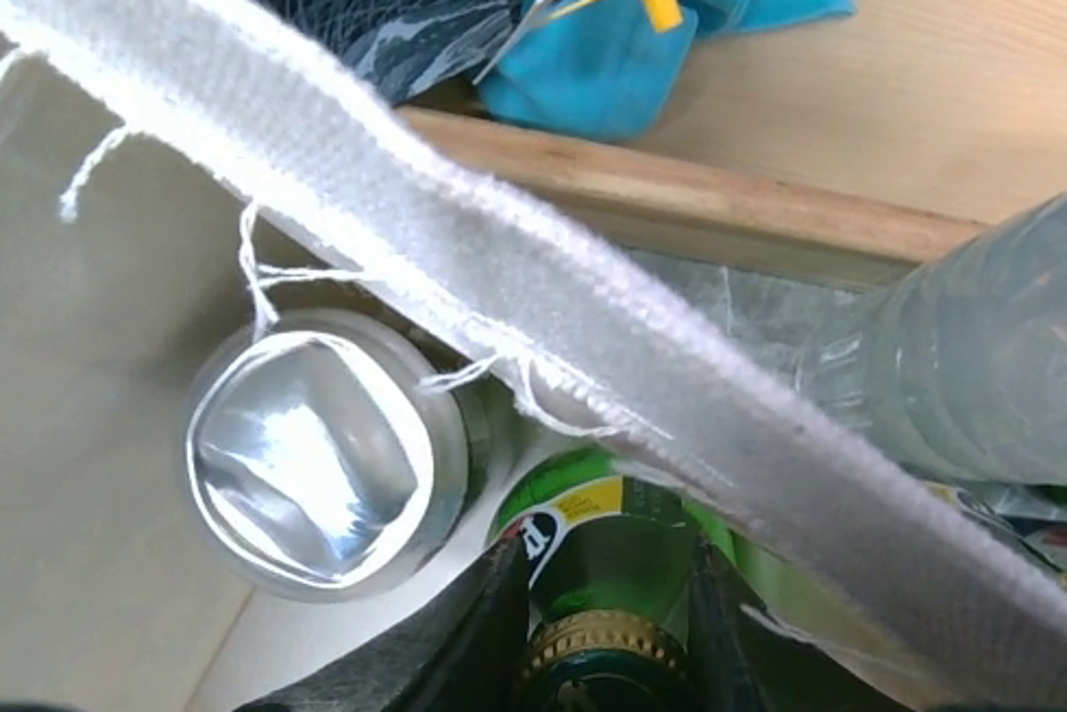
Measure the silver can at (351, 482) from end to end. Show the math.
Actual span ~ 5.6 cm
Endpoints: (218, 350), (426, 557)
Span in the image = sqrt((426 - 218)**2 + (557 - 350)**2) = 293 px
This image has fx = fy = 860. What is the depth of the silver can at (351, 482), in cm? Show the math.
Distance = focal length * actual span / span in the image = 860 * 5.6 / 293 = 16.4 cm
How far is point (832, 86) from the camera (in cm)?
31.3
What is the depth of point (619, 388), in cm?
6.5
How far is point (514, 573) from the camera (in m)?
0.135
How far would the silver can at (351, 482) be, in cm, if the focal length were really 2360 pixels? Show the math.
Distance = focal length * actual span / span in the image = 2360 * 5.6 / 293 = 45.1 cm
